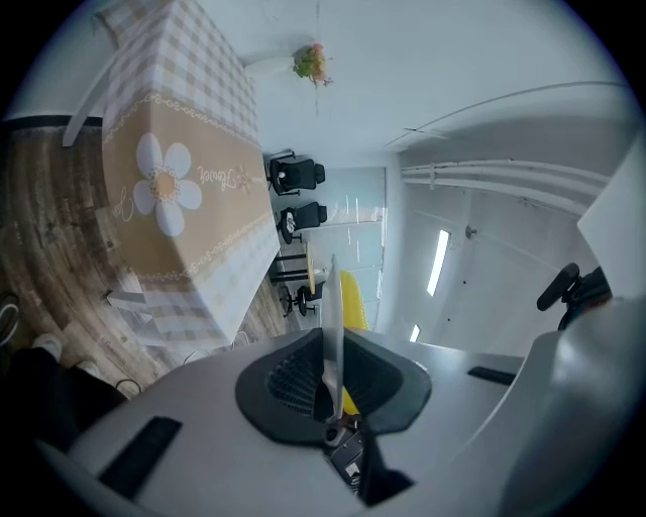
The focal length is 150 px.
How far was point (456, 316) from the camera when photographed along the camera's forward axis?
2709 millimetres

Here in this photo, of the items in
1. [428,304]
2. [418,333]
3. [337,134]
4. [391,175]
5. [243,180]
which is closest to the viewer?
[243,180]

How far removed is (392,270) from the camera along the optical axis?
3.582 meters

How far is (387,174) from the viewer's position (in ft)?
8.789

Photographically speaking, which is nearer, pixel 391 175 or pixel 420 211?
pixel 391 175

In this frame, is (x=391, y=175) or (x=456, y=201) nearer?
(x=456, y=201)

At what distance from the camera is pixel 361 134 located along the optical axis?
1.529 meters

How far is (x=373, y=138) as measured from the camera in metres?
1.683

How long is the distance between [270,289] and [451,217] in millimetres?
3561

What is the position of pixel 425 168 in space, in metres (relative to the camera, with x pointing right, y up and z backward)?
(1.592, 1.396, -1.996)

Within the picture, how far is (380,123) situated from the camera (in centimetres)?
118.8

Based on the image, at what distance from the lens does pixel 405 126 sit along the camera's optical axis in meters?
1.216

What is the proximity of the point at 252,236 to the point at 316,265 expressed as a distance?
9.313ft

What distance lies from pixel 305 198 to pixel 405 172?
2031 mm

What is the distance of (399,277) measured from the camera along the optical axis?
3687mm

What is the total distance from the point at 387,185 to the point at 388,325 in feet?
13.538

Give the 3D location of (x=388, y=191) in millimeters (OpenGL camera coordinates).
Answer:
(1246, 1282, -2812)

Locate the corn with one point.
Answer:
(353, 304)
